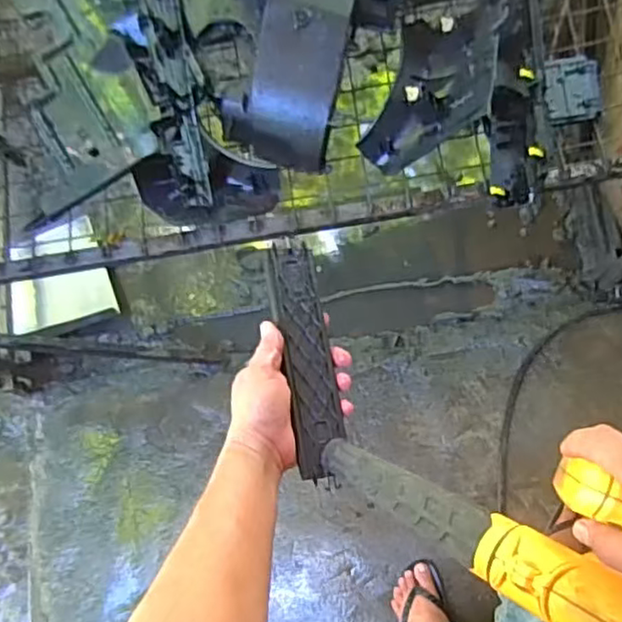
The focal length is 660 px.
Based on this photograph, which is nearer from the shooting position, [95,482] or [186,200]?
[186,200]

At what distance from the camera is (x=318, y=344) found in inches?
25.08

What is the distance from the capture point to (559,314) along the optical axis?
4.826 feet

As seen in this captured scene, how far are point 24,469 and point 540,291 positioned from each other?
134.4 centimetres

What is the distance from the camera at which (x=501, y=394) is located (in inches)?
56.00

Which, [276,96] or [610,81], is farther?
[610,81]

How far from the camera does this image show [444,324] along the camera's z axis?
5.191 ft

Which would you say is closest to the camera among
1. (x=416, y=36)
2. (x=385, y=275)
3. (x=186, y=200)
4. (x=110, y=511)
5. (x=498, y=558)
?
(x=498, y=558)

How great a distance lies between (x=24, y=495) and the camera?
5.679ft

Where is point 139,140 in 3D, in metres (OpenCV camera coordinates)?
(-0.223, -0.218, 0.950)

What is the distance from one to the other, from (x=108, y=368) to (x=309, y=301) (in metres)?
1.154

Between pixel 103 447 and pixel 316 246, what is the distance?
71.6 cm

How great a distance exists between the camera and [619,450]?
0.340 metres

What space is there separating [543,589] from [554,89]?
2.497 ft

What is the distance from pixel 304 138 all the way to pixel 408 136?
148 mm

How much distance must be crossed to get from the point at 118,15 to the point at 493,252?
1.726 meters

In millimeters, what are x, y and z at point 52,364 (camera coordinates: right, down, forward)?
(-639, 144, 1707)

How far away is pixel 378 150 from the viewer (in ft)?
3.226

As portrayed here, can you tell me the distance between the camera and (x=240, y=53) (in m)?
0.983

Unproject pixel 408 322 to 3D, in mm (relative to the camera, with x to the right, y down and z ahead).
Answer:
(262, 36, 1764)

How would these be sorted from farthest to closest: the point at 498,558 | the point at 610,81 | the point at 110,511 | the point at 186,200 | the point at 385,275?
1. the point at 385,275
2. the point at 110,511
3. the point at 610,81
4. the point at 186,200
5. the point at 498,558

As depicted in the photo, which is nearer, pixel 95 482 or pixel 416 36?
pixel 416 36

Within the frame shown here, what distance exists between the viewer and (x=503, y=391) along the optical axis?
4.672ft
